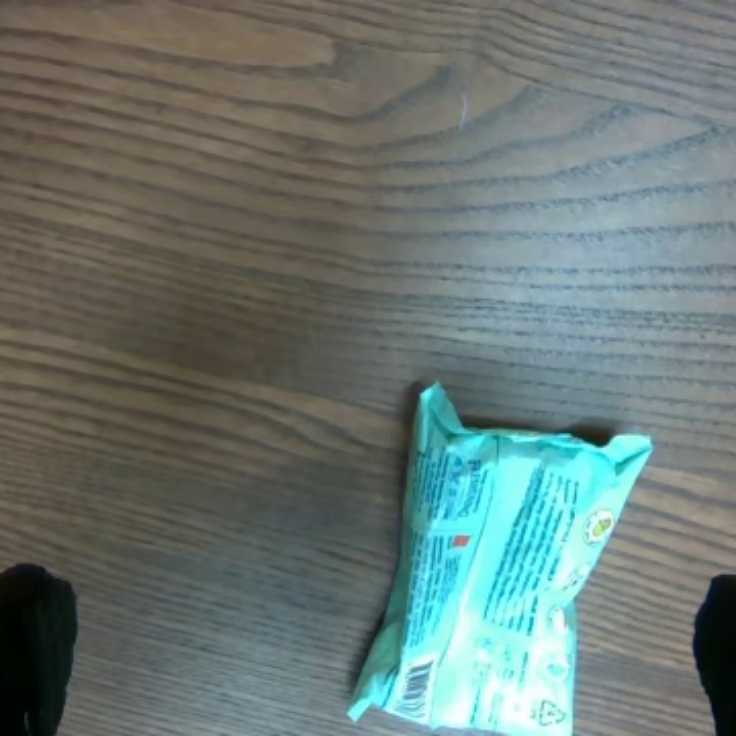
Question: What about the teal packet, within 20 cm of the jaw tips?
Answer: Yes.

